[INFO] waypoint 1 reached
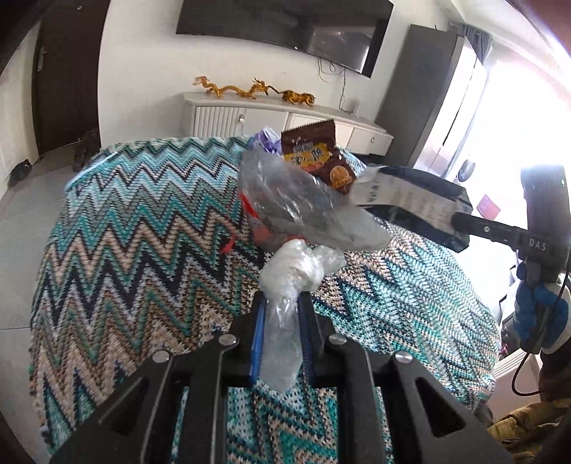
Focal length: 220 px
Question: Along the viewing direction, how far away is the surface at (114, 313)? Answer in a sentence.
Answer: The camera sees the surface at (114, 313) at a depth of 13.1 cm.

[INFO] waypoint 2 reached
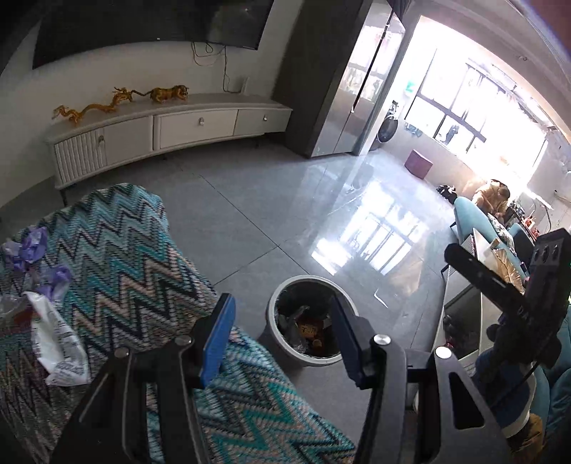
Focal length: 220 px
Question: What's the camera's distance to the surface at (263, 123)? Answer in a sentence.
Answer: From the viewpoint of this photo, the surface at (263, 123) is 156.4 cm away.

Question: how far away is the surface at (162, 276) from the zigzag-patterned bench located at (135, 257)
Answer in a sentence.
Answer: The zigzag-patterned bench located at (135, 257) and the surface at (162, 276) sit about 5.4 cm from each other.

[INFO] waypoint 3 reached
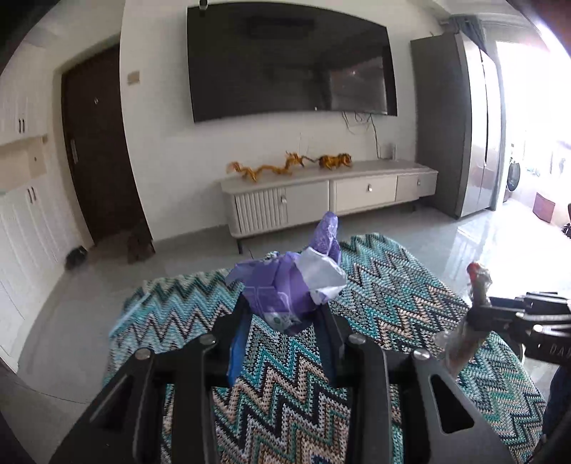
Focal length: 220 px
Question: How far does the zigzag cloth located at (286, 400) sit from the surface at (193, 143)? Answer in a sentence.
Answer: Measured point to point, the surface at (193, 143) and the zigzag cloth located at (286, 400) are 138.0 cm apart.

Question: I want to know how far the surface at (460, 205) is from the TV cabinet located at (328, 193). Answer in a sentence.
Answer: The 3D distance between the surface at (460, 205) and the TV cabinet located at (328, 193) comes to 127.5 cm.

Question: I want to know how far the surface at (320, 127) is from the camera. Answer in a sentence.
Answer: The surface at (320, 127) is at a depth of 138.7 cm.

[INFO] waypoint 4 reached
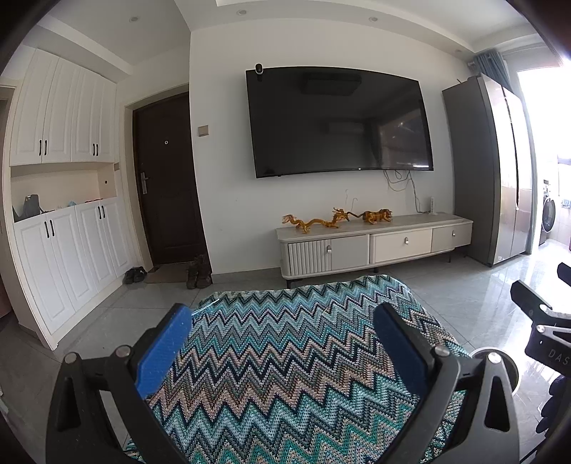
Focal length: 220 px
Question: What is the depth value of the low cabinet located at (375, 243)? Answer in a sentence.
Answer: Along the camera's viewing axis, the low cabinet located at (375, 243) is 148.3 cm out.

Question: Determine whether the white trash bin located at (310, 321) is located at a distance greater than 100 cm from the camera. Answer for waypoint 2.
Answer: no

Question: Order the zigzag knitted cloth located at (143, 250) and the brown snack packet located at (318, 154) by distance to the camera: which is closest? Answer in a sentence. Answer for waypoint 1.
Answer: Of the two, the zigzag knitted cloth located at (143, 250) and the brown snack packet located at (318, 154), the one nearest the camera is the zigzag knitted cloth.

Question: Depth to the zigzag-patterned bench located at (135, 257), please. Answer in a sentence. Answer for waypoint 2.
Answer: Relative to the camera, the zigzag-patterned bench located at (135, 257) sits at a depth of 25.3 cm.

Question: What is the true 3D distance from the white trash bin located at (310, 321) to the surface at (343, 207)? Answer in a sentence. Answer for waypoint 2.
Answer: Between the white trash bin located at (310, 321) and the surface at (343, 207), the distance is 103.6 cm.

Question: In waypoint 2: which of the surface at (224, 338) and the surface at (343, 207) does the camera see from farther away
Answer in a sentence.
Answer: Between the surface at (343, 207) and the surface at (224, 338), the one that lies farther from the camera is the surface at (343, 207).

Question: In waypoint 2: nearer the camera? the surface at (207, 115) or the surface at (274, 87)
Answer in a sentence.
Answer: For the surface at (207, 115) versus the surface at (274, 87), closer to the camera is the surface at (207, 115).

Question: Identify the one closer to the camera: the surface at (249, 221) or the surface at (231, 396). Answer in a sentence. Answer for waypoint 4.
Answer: Looking at the surface at (249, 221) and the surface at (231, 396), what sits nearer the lens is the surface at (231, 396).

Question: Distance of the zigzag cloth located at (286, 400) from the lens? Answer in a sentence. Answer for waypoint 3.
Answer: The depth of the zigzag cloth located at (286, 400) is 20.0 cm.

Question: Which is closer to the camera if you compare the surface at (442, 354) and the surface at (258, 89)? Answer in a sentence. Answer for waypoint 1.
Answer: Of the surface at (442, 354) and the surface at (258, 89), the one in front from the camera's view is the surface at (442, 354).

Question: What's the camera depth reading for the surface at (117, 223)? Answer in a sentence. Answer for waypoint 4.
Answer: The estimated depth of the surface at (117, 223) from the camera is 184.7 cm.

